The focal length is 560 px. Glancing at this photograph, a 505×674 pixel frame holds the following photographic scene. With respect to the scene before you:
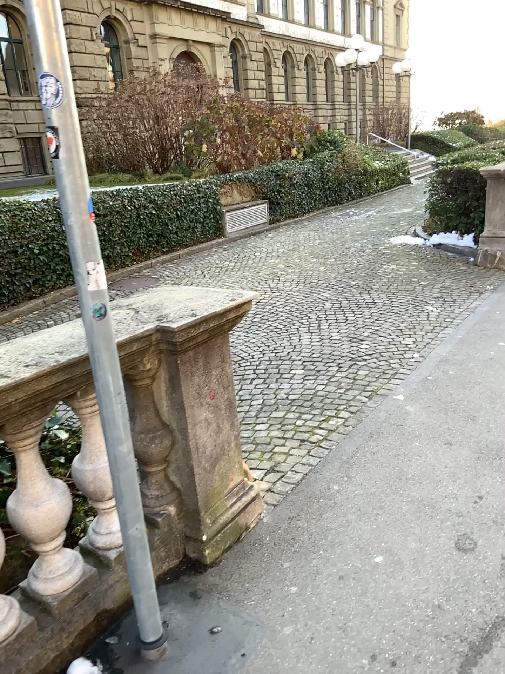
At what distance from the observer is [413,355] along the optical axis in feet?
14.9

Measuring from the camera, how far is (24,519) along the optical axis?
5.70 ft

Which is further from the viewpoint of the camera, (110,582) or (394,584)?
(394,584)

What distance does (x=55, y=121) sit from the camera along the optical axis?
1.28 m

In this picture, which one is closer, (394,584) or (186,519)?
(394,584)

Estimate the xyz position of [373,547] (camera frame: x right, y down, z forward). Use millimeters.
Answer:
(513, 914, 2340)

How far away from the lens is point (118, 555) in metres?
2.01

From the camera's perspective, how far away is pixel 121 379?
2.07 metres

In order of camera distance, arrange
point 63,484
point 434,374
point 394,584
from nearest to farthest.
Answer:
point 63,484
point 394,584
point 434,374

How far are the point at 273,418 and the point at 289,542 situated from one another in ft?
4.30

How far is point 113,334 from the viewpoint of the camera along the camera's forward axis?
178cm

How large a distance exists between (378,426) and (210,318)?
69.3 inches

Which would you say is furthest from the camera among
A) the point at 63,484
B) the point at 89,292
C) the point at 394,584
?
the point at 394,584

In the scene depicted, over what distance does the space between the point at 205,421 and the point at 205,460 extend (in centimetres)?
17

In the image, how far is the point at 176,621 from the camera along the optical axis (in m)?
2.00

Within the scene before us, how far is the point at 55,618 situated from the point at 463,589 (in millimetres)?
1468

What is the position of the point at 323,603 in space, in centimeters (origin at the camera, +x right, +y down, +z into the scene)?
(27, 101, 206)

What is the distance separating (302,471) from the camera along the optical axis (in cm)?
298

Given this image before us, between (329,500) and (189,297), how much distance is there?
124cm

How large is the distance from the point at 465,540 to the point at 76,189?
6.82ft

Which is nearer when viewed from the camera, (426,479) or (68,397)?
(68,397)

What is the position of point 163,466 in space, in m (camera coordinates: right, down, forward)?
(-0.34, 0.53, 2.17)

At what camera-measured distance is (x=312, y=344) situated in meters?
4.96
